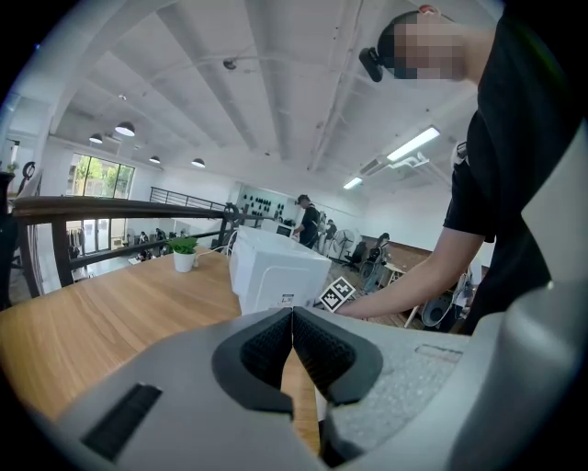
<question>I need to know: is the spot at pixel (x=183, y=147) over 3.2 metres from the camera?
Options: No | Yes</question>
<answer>Yes</answer>
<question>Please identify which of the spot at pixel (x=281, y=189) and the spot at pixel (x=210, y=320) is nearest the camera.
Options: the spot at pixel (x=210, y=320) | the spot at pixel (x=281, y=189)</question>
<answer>the spot at pixel (x=210, y=320)</answer>
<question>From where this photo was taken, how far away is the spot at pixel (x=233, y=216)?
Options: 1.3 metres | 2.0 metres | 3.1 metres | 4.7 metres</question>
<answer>1.3 metres</answer>
